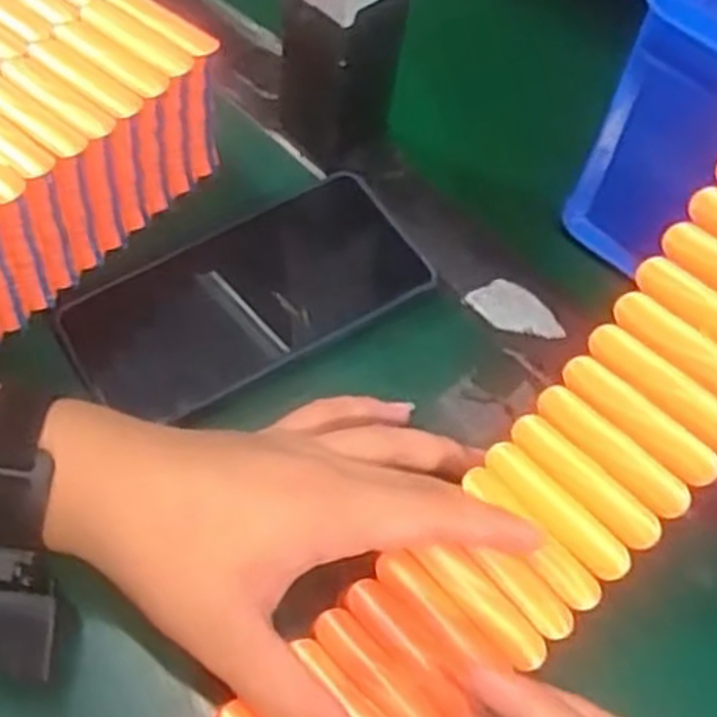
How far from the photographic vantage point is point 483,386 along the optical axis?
1.458 ft

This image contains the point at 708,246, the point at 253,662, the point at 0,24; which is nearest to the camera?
the point at 253,662

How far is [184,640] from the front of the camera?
0.337m

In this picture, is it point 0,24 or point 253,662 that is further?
point 0,24

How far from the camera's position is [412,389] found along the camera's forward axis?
0.438 m

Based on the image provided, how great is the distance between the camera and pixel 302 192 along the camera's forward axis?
1.563 ft

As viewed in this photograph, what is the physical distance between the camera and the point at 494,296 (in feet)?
1.535

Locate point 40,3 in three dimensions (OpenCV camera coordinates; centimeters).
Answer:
(-14.9, -16.7, 42.1)

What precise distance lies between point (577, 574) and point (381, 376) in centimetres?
11.7

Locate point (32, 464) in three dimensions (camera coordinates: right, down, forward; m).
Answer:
(-0.116, 0.037, 0.332)

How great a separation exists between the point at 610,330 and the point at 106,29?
0.252 metres

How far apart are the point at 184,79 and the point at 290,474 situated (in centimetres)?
18.2

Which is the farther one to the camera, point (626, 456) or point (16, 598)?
point (626, 456)

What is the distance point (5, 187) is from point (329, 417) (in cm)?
16.3

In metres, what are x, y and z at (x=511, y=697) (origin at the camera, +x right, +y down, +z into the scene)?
(0.043, 0.099, 0.303)

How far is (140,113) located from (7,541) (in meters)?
0.184

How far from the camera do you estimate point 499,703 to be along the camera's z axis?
304mm

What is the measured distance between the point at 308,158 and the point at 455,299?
0.106 meters

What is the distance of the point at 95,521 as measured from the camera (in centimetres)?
33.5

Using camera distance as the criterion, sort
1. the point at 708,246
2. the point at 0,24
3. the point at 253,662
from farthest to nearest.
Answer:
the point at 0,24, the point at 708,246, the point at 253,662

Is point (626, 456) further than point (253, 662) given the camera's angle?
Yes

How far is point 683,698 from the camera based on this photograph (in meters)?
0.387

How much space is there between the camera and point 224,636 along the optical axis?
0.336m
